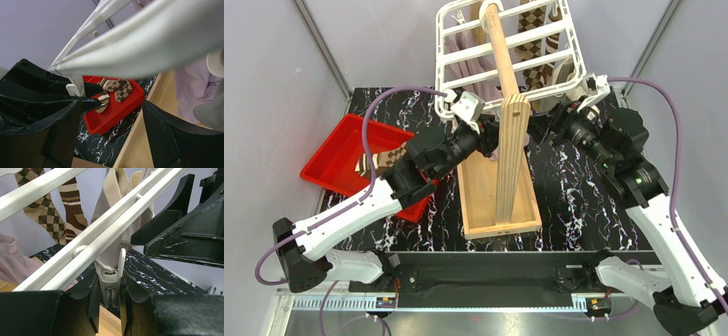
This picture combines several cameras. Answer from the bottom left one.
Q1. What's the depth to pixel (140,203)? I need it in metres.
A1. Around 0.115 metres.

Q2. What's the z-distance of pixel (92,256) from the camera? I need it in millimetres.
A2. Around 88 millimetres.

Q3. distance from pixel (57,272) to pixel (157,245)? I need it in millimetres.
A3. Around 82 millimetres.

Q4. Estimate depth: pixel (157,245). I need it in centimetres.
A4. Around 11.9 centimetres.

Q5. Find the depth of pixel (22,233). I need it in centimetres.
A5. Around 58.4 centimetres.

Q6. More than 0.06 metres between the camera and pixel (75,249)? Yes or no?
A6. Yes.

